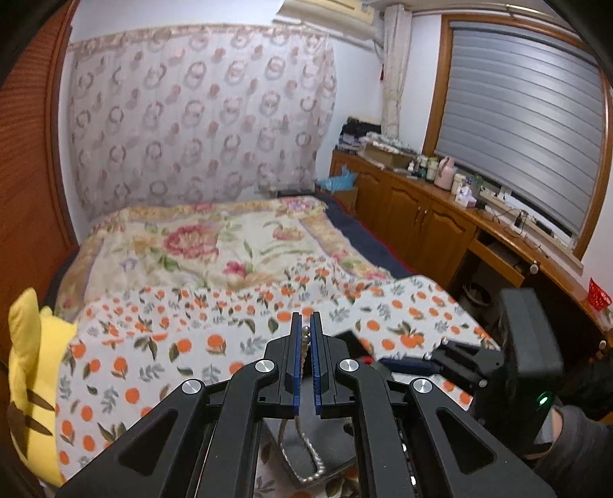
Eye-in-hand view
[request] Please identify which of pixel <371, 384> and pixel <299, 125> is nearest the camera.
[reply] Pixel <371, 384>.
[request] What depth does the camera see pixel <352, 66> at, in m? A rough figure will do.
[reply] 1.6 m.
[request] Could you estimate how far pixel <174, 91> is from the camera, in m? A rough figure will do.
[reply] 1.2 m.
[request] Looking at this photo, what's the depth of pixel <181, 210>, in m? A rough figure will do.
[reply] 1.1 m.
[request] Pixel <321, 190> or pixel <264, 392>: which one is farther away from the camera?
[reply] Pixel <321, 190>.
[request] Distance of pixel <321, 190> relative to pixel <352, 66>, in m? A rough figure will do.
[reply] 1.3 m.
